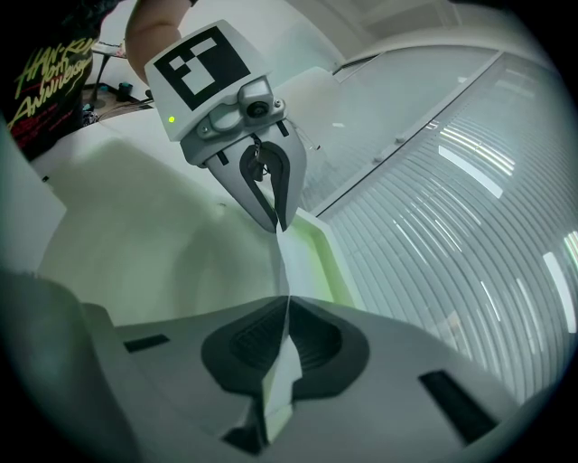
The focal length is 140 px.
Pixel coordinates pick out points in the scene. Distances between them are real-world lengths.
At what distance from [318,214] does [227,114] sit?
0.35 metres

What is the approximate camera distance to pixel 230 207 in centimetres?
22.6

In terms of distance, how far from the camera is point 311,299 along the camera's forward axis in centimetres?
10.0

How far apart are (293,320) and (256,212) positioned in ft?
0.33

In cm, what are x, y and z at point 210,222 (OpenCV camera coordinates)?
(-11.5, -1.2, 18.7)

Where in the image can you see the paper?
[281,266]

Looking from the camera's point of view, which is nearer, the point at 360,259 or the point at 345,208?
the point at 360,259

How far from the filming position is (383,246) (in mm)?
263

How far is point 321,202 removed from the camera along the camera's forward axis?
436mm

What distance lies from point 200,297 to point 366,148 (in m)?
0.54

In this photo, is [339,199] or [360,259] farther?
[339,199]

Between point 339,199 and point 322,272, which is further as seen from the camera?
point 339,199

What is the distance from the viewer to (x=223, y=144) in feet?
0.32

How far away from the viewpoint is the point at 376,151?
33.3 centimetres

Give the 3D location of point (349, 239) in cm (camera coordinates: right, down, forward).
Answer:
(15.6, 2.3, 32.9)

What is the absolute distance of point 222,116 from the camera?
8.1cm

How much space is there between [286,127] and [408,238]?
29.3cm

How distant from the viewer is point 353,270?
0.973 feet
